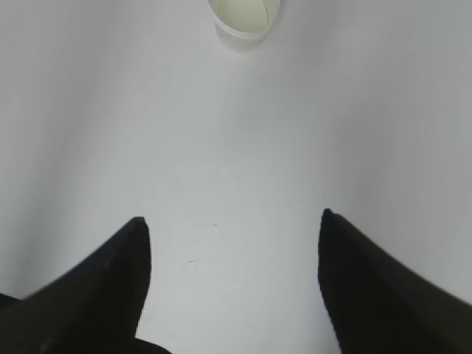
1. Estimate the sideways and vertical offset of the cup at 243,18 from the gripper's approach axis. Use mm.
Right: 17mm / up: 54mm.
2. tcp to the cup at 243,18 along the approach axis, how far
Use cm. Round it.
32cm.
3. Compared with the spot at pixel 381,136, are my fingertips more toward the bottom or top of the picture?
Bottom.
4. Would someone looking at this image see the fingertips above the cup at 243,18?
No.
